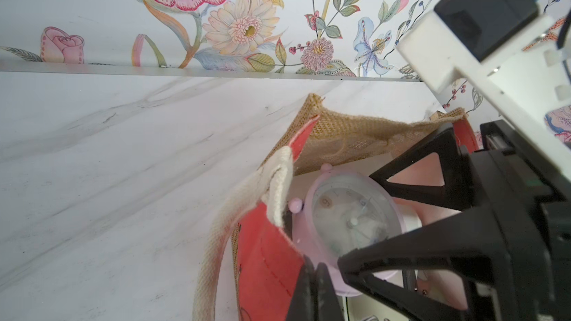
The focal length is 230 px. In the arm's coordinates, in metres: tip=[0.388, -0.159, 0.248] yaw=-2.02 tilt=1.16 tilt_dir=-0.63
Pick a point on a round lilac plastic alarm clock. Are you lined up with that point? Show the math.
Round lilac plastic alarm clock: pixel (349, 216)
Where the gripper would land if lowered straight down: (236, 316)
Error right in the image ≈ 0.042 m
Error up in the image ≈ 0.046 m
Image right, in the arm's axes = (cos(yaw), sin(yaw)) = (cos(-2.02), sin(-2.02)) = (-0.434, -0.901)
Image up, in the arm's axes = (-sin(yaw), cos(yaw)) = (0.901, -0.434)
Move = error right · image right + error up · image up = 0.042 · (-0.434, -0.901) + 0.046 · (0.901, -0.434) = (0.023, -0.058) m
Target = tip + move = (0.388, -0.159) + (0.023, -0.058) = (0.411, -0.217) m
Distance to move = √(0.023² + (-0.058)²) = 0.062 m
Lined up (within 0.02 m)? 0.062 ≥ 0.02, so no
